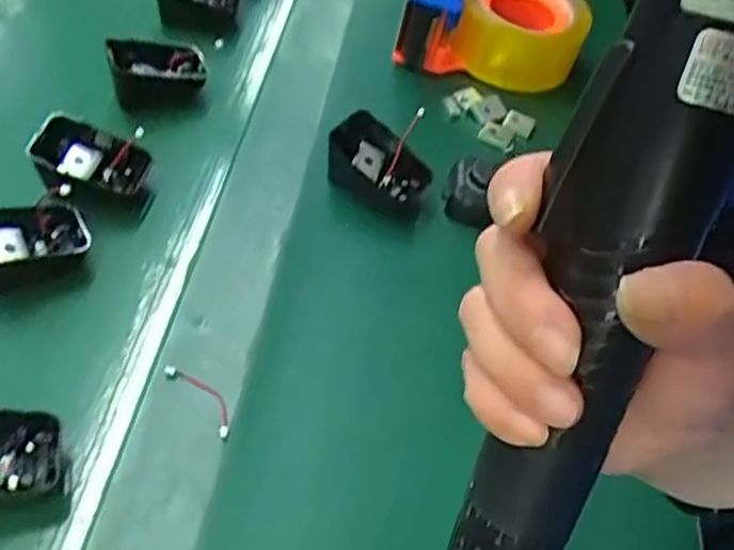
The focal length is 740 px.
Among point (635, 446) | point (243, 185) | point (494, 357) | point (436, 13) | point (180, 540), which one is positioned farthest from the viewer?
point (436, 13)

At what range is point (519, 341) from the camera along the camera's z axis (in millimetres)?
199

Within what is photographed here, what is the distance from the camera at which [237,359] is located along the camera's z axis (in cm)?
41.0

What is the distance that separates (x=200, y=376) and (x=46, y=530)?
10.3 centimetres

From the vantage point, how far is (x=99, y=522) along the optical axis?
1.176 ft

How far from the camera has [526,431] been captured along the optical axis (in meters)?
0.203

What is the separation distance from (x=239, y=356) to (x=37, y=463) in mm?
113

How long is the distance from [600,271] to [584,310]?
0.012 metres

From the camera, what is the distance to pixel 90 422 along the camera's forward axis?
0.392 m

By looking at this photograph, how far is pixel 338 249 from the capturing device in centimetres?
47.1

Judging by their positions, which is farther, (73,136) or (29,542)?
(73,136)

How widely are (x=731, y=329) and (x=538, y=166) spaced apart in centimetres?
6.3

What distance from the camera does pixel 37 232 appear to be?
0.444 metres

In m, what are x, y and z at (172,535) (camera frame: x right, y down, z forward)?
(-0.092, 0.123, 0.351)

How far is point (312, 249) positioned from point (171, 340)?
107 mm

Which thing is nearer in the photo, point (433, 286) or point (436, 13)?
point (433, 286)

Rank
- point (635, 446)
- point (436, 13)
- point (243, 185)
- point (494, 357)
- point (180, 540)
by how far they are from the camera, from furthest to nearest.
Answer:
point (436, 13) > point (243, 185) > point (180, 540) > point (635, 446) > point (494, 357)

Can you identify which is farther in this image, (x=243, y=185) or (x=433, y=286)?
(x=243, y=185)

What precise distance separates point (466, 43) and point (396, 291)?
293 millimetres

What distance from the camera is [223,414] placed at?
0.389 metres

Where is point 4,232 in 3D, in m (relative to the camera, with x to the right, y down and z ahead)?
(-0.211, -0.025, 0.435)

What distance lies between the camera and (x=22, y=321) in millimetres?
423

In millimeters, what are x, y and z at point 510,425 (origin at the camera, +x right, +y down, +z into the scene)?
(40, 42, 206)
